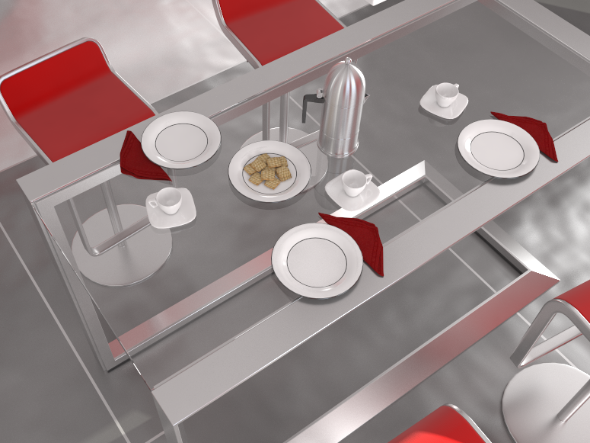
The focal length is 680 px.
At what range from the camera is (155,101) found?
11.0 feet

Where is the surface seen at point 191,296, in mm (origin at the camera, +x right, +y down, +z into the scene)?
(-236, 172, 1529)

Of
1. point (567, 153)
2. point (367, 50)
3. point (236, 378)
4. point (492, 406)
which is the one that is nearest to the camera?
point (236, 378)

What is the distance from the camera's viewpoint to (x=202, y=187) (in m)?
1.73

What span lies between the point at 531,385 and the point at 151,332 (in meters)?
1.60

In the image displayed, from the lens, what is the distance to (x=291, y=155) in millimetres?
1795

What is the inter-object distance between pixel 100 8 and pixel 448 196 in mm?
2792

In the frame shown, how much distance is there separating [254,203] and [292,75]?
498 mm

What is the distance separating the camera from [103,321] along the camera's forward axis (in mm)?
2598

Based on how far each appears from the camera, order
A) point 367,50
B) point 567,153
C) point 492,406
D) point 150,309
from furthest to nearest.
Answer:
1. point 492,406
2. point 367,50
3. point 567,153
4. point 150,309

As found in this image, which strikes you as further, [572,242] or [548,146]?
[572,242]

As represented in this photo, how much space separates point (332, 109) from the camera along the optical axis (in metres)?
1.69

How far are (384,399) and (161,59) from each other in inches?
84.0

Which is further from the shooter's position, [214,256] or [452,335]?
[452,335]

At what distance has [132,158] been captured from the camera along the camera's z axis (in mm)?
1778

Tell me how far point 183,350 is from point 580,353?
5.80 ft

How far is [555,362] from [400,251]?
1263 mm

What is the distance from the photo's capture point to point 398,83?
6.55 ft

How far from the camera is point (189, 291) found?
1.54m

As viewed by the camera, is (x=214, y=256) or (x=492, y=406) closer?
(x=214, y=256)

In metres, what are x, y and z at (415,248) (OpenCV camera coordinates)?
(0.29, 0.06, 1.64)

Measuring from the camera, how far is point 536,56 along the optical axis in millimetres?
2091

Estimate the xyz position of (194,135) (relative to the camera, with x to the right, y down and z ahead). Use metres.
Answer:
(-0.27, -0.23, 1.84)
